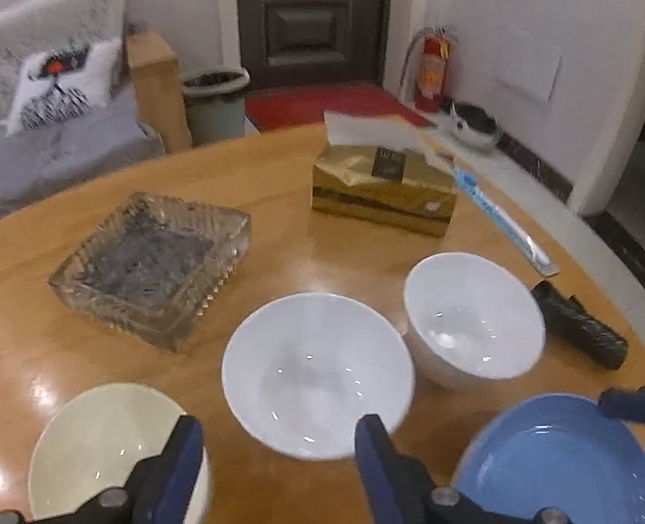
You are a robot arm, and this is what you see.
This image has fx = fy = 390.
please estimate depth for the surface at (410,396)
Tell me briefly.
The distance from the camera to the surface at (410,396) is 0.221 m.
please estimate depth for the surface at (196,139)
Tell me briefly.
The distance from the camera to the surface at (196,139) is 1.370 m.
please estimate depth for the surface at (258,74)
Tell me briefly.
The distance from the camera to the surface at (258,74) is 1.888 m.
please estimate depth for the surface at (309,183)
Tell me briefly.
The distance from the camera to the surface at (309,183) is 0.496 m.
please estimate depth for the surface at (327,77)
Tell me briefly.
The distance from the camera to the surface at (327,77) is 2.087 m.
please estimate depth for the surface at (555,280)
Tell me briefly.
The distance from the camera to the surface at (555,280) is 0.407 m.
